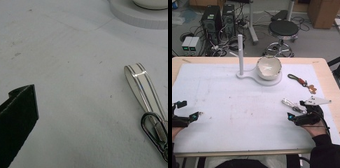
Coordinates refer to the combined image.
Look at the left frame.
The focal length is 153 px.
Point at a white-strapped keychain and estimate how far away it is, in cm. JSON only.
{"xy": [149, 105], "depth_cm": 15.0}
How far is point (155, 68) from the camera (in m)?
0.189
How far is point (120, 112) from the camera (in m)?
0.156
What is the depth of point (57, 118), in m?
0.156
